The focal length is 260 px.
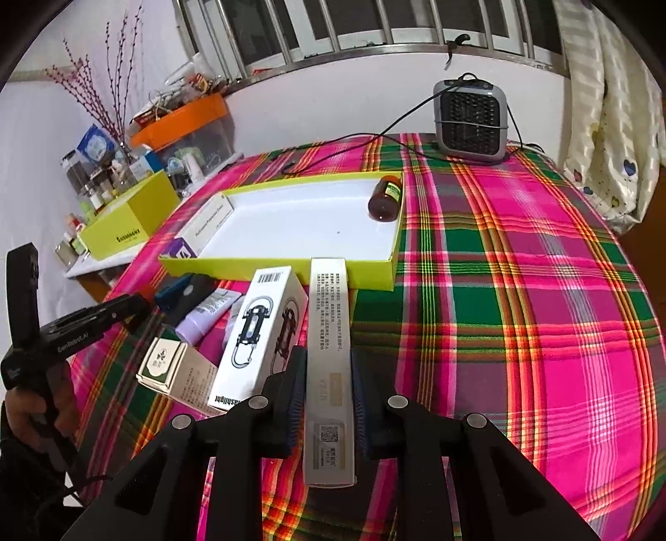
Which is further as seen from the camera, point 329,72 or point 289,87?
point 289,87

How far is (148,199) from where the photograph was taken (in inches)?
16.16

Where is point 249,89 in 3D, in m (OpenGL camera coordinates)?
(-0.241, 0.581, -0.565)

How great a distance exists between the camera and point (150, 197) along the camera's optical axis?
0.42 m

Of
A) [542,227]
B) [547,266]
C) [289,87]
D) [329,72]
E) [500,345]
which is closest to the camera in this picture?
[500,345]

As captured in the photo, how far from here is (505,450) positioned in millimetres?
50

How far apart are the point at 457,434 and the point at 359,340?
11.5 centimetres

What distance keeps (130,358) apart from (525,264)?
0.41 m

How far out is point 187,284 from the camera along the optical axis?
23.8 cm

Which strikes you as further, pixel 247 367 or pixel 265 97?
pixel 265 97

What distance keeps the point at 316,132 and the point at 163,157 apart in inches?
18.10

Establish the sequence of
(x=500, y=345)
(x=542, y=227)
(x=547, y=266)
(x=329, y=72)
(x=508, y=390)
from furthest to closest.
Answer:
(x=329, y=72) > (x=542, y=227) > (x=547, y=266) > (x=500, y=345) > (x=508, y=390)

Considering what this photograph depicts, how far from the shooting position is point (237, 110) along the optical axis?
2.028ft

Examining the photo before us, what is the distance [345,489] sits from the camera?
0.369 ft

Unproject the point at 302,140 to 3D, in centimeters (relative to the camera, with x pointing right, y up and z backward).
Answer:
(-8.4, 43.5, -67.3)

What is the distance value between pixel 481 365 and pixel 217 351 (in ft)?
0.67

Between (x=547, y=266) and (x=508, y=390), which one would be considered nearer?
(x=508, y=390)

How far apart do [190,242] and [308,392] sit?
10.54 inches

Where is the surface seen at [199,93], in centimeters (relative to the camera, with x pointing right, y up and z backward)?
(-33.6, 49.1, -45.2)

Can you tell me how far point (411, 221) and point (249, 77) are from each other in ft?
2.27

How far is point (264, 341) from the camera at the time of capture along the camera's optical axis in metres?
0.14

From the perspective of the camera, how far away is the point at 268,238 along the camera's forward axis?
0.29 m

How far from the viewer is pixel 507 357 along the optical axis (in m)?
0.14
